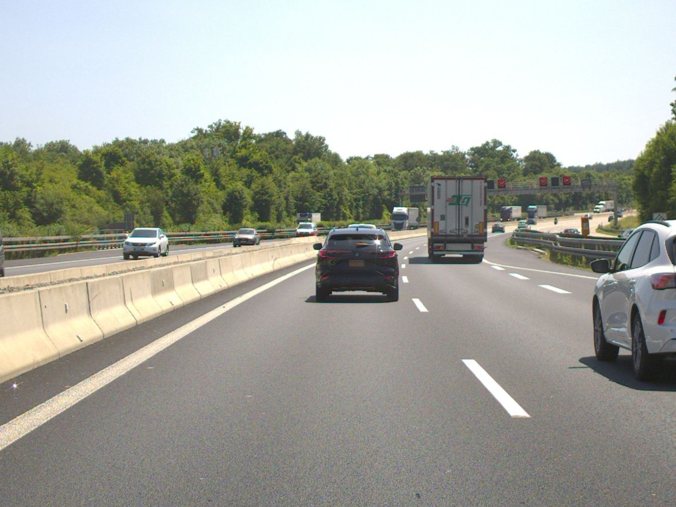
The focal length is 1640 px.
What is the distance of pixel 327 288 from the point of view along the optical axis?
34277 millimetres

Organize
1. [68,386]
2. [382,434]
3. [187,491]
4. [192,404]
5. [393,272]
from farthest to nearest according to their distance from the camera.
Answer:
[393,272] > [68,386] > [192,404] > [382,434] > [187,491]

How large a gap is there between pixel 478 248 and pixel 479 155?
4.24m

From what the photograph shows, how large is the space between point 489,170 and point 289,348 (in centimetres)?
5408

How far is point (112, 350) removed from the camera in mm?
20552

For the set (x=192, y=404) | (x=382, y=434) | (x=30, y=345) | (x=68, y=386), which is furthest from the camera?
(x=30, y=345)

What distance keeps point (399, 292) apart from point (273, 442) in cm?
2294

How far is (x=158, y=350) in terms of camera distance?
20.5 meters

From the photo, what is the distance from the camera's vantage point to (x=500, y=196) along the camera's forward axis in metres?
74.4

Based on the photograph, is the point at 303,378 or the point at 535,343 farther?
the point at 535,343

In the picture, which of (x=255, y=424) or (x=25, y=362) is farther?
(x=25, y=362)

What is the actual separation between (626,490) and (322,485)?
182 cm

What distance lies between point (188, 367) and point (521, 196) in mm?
57568

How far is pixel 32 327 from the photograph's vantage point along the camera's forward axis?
17940mm

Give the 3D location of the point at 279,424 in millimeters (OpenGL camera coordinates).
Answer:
(-462, -1345, -13000)

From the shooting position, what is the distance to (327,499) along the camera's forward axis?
9.30 m

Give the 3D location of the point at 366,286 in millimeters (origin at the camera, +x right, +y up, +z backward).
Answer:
(585, -686, -33975)

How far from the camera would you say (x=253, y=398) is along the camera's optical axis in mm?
14969

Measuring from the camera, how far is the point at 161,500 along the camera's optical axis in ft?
30.5

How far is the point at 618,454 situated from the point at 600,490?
155 centimetres

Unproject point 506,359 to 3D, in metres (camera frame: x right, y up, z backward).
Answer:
(1.99, -1.25, -19.36)

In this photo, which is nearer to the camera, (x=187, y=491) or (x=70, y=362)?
(x=187, y=491)

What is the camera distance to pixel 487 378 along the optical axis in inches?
669
